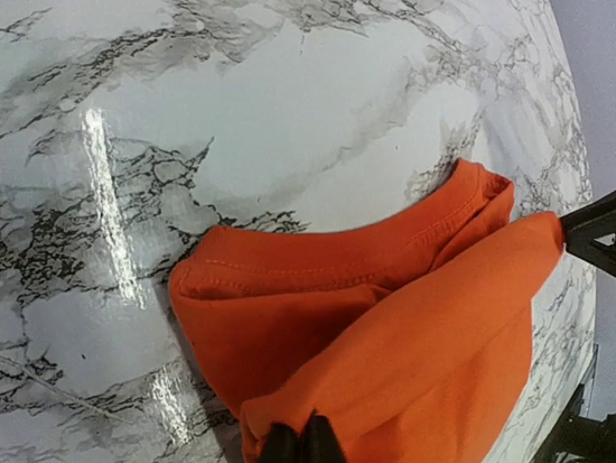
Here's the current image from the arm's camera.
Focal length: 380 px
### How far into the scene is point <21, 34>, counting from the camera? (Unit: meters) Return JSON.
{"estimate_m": 0.102}

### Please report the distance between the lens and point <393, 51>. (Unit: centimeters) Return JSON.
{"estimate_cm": 21.4}

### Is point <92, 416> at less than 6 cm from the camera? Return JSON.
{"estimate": false}

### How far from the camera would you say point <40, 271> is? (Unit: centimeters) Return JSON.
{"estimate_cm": 11.1}

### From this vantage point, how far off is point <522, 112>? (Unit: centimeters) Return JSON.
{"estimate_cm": 32.2}

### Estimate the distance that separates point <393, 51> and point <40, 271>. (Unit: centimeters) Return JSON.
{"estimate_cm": 22.0}

